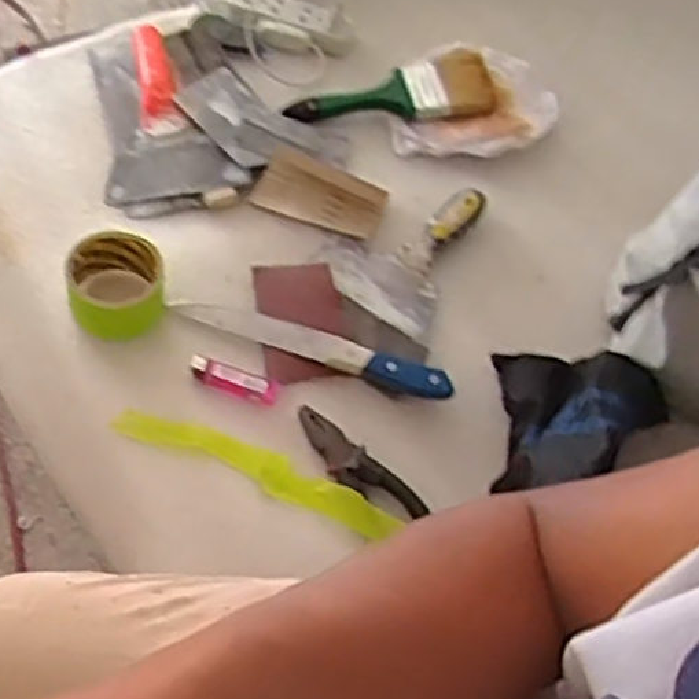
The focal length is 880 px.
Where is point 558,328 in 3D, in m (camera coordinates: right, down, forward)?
(0.190, -0.016, 0.890)

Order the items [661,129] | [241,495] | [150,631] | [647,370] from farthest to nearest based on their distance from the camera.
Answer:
[661,129] > [647,370] > [241,495] > [150,631]

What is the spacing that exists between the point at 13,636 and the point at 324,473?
299 mm

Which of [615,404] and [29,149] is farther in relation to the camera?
[29,149]

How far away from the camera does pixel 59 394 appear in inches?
29.55

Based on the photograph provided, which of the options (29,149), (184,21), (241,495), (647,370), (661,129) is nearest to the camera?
(241,495)

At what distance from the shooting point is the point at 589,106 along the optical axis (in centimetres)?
112.7

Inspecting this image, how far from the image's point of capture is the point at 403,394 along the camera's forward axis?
79.5 centimetres

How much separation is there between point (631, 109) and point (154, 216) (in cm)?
59.5

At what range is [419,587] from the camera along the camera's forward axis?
38.5 centimetres

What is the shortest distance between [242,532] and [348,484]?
0.311 ft

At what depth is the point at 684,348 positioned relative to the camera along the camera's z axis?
767 millimetres

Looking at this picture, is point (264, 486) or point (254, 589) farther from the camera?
point (264, 486)

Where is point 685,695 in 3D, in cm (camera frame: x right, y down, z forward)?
(10.8, 11.5, 30.8)

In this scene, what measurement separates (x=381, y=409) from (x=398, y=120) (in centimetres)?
35.7

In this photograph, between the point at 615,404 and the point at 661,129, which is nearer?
the point at 615,404

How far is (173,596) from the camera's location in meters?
0.536

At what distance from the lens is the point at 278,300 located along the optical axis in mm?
825

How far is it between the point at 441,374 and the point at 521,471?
135mm

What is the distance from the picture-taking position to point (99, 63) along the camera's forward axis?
97.3 centimetres

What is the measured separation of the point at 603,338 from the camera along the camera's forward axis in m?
0.899

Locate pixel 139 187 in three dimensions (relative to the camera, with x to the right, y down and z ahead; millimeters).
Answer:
(-213, -163, 880)

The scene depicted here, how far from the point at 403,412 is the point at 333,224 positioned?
0.216 m
